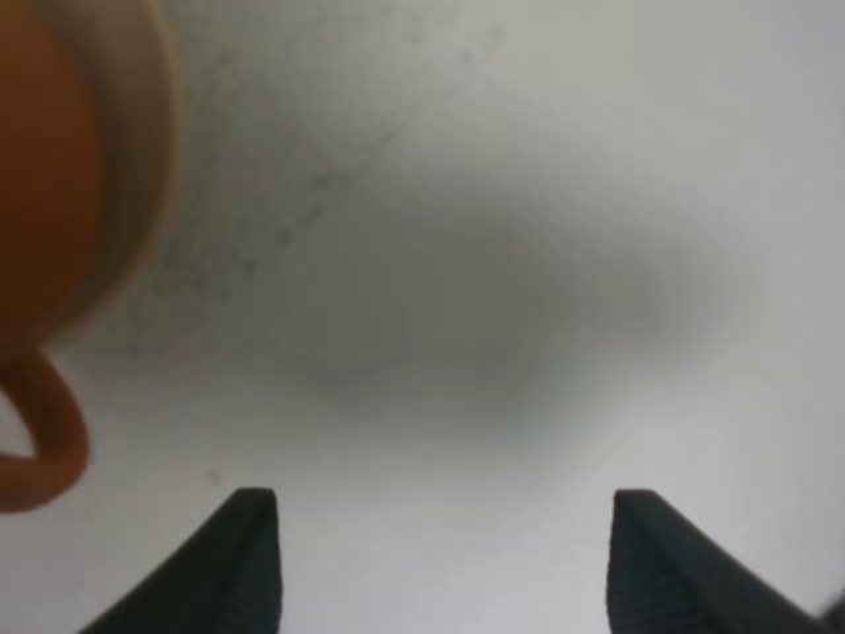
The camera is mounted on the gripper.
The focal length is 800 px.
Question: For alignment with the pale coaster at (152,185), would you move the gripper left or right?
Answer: left

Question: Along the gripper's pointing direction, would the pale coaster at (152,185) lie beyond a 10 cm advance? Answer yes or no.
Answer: no

